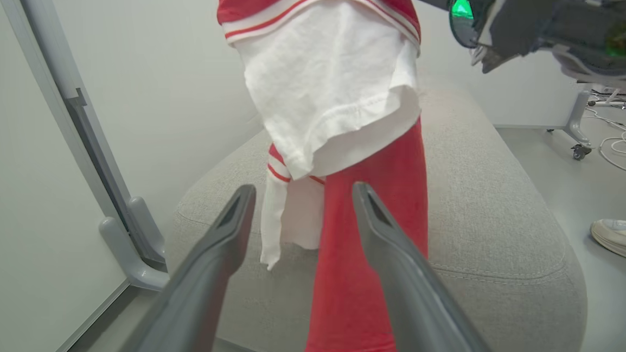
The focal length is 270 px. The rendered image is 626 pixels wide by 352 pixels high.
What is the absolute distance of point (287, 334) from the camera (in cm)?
35.8

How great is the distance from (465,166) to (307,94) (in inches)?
11.88

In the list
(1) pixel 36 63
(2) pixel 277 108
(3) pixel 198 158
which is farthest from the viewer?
(3) pixel 198 158

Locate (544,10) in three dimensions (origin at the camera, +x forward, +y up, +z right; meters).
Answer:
(0.117, 0.077, 0.108)

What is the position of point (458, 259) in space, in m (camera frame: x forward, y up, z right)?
(0.268, -0.085, 0.148)

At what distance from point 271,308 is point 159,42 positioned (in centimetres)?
66.3

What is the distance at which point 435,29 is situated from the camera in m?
1.048

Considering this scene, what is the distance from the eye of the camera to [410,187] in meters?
0.197

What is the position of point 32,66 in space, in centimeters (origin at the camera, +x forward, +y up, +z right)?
(40.3, 18.0, -46.3)

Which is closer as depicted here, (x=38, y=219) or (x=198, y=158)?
(x=38, y=219)

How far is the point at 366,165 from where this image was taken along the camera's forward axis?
19.4 cm

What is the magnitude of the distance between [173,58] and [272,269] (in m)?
0.639

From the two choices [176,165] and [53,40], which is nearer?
[53,40]

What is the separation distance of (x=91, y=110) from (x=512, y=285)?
0.718 metres

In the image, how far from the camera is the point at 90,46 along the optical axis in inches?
19.10

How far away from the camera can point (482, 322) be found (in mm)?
253

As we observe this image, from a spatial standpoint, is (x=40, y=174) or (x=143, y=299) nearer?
(x=40, y=174)

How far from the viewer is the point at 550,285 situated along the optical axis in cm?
24.7

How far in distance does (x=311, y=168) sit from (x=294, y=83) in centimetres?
5.9

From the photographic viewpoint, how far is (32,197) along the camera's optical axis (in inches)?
16.52

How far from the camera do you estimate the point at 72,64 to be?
1.518 feet

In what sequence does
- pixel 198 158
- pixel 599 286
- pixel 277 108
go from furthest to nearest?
pixel 198 158 → pixel 599 286 → pixel 277 108

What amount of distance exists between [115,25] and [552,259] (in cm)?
81.0
